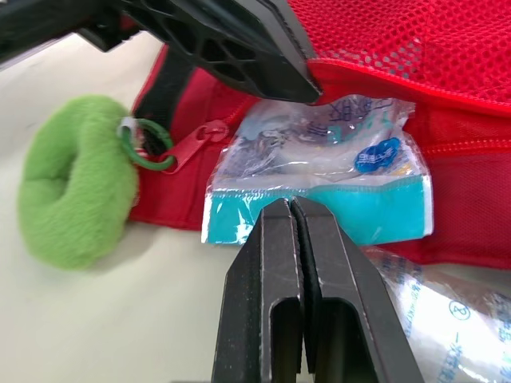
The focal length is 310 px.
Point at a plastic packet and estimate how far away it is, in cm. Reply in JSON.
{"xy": [343, 155], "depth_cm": 11.0}
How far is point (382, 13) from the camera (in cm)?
12.9
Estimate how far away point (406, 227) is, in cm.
8.5
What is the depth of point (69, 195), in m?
0.12
